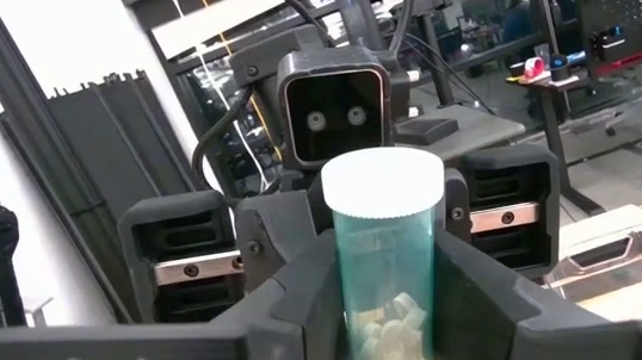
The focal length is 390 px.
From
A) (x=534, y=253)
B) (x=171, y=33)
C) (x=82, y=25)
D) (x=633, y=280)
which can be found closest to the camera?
(x=534, y=253)

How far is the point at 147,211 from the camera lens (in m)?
0.162

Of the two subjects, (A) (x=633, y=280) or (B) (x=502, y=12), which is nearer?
(A) (x=633, y=280)

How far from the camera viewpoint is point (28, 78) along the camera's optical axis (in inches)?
18.59

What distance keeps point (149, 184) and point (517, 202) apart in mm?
3075

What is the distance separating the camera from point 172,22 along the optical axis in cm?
333.8

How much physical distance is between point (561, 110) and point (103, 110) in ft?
11.752

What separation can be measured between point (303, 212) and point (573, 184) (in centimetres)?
277.0

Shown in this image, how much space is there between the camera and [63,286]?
2.468 metres

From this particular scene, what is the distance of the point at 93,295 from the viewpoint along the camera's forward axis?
261.7 centimetres

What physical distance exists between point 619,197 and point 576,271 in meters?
2.047

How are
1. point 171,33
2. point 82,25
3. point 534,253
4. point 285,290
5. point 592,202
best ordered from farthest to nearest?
point 171,33, point 82,25, point 592,202, point 534,253, point 285,290

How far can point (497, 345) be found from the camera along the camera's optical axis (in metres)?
0.062

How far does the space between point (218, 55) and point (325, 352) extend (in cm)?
366.1

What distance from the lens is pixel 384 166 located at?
0.303 feet

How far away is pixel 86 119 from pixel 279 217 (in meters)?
3.076

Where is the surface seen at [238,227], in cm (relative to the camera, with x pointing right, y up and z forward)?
(-3.2, -1.8, 15.2)

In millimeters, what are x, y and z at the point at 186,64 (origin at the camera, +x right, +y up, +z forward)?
(-1178, 1019, 3487)

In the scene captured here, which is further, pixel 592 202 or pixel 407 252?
pixel 592 202

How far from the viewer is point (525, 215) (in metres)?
0.159

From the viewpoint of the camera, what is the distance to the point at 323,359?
0.077m

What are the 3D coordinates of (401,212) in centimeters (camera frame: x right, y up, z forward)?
(1.7, -0.7, 8.0)

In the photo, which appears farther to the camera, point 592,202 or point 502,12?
point 502,12
